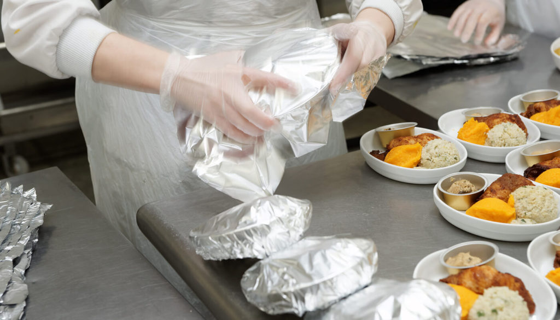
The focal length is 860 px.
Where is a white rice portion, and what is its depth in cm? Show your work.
Location: (438, 154)
Endpoints: (420, 158), (458, 150)
Size in pixels = √((458 − 420)² + (158 − 150)²) = 39 px
Actual size ≈ 7.0 cm
Depth = focal length × actual size ÷ size in pixels = 860 × 7.0 ÷ 39 = 154.4 cm
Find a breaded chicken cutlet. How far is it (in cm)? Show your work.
Location: (490, 280)
Endpoints: (439, 280), (530, 294)
Size in pixels = √((530 − 439)² + (294 − 280)²) = 92 px
Actual size ≈ 12.9 cm
Depth = focal length × actual size ÷ size in pixels = 860 × 12.9 ÷ 92 = 120.6 cm
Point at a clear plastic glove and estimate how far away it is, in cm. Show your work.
Location: (220, 92)
Endpoints: (163, 73), (277, 121)
Size in pixels = √((277 − 163)² + (121 − 73)²) = 124 px
Actual size ≈ 20.5 cm
Depth = focal length × actual size ÷ size in pixels = 860 × 20.5 ÷ 124 = 142.2 cm
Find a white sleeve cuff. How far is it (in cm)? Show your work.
Location: (80, 46)
Endpoints: (66, 74), (94, 19)
Size in pixels = √((94 − 66)² + (74 − 19)²) = 62 px
Actual size ≈ 10.4 cm
Depth = focal length × actual size ÷ size in pixels = 860 × 10.4 ÷ 62 = 144.3 cm
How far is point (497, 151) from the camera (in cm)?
157.0
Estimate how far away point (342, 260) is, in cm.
117.5
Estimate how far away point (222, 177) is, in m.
1.417
